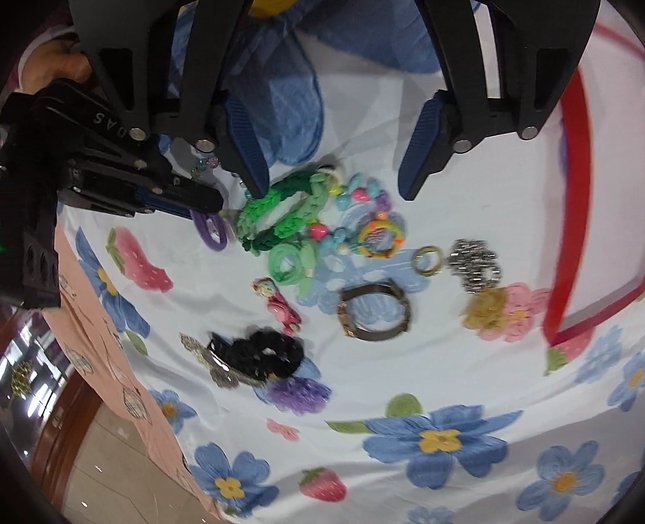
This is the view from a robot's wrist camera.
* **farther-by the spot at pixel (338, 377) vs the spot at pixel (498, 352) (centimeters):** 6
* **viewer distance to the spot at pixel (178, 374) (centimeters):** 42
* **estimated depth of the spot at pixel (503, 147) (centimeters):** 12
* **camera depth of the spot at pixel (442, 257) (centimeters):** 17
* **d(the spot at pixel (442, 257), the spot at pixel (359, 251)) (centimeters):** 6
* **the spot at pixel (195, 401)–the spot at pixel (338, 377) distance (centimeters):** 39
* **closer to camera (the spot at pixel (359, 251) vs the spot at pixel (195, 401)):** spot at pixel (359, 251)
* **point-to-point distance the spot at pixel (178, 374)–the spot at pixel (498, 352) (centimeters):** 57
